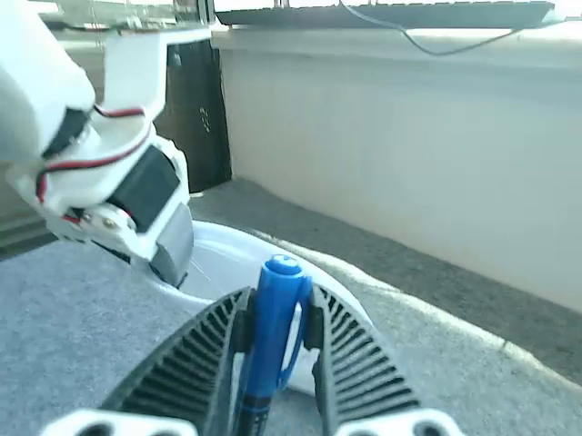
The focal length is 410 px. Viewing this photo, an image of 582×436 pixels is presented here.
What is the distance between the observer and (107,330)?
1.427ft

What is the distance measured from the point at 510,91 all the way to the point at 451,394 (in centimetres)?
29.6

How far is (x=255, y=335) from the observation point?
0.415ft

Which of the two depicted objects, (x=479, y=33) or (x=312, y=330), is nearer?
(x=312, y=330)

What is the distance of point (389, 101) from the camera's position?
0.513 meters

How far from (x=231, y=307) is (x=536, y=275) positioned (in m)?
0.443

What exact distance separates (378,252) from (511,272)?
6.26 inches

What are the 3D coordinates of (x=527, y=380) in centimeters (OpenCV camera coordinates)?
(19.8, 14.2, 36.0)

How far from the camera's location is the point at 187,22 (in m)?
0.686

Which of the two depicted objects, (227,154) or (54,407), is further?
(227,154)

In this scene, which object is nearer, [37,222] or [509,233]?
[509,233]

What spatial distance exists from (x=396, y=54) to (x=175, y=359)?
1.438ft

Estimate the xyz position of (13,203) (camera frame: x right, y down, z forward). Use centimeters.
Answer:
(-42.3, -2.3, 60.3)

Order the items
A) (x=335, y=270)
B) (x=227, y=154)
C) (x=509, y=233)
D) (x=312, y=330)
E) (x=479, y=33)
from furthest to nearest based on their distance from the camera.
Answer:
1. (x=227, y=154)
2. (x=335, y=270)
3. (x=509, y=233)
4. (x=479, y=33)
5. (x=312, y=330)

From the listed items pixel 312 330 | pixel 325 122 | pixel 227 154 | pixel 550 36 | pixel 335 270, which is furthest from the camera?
pixel 227 154

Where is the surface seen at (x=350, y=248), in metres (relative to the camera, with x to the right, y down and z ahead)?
(0.068, 0.041, 0.567)

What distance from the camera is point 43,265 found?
55.3cm

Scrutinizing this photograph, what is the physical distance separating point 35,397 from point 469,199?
485 mm

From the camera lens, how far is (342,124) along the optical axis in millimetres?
580

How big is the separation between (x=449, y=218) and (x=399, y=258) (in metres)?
0.081

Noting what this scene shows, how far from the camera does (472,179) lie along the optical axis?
1.553ft

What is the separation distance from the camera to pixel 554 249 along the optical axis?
0.437m

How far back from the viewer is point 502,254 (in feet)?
1.572
